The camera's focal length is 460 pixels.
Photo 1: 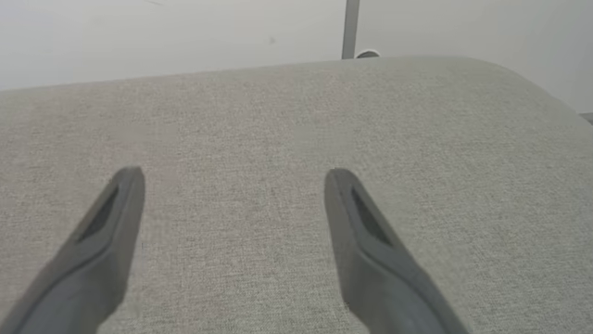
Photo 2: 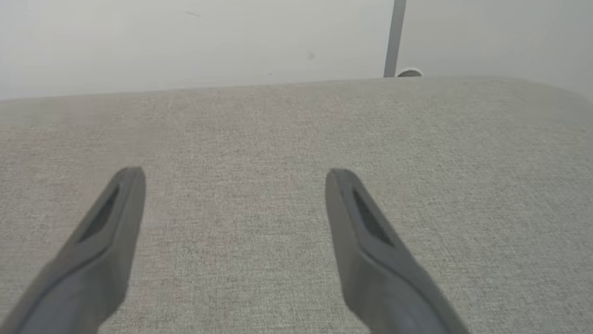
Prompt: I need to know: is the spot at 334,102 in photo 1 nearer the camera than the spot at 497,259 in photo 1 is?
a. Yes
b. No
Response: b

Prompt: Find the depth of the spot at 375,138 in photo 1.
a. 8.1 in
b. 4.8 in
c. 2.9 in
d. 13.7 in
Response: d

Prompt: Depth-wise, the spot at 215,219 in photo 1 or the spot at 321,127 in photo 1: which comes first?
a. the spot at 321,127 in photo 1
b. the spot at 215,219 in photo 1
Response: b

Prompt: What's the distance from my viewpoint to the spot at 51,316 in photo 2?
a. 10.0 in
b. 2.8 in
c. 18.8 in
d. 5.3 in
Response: b

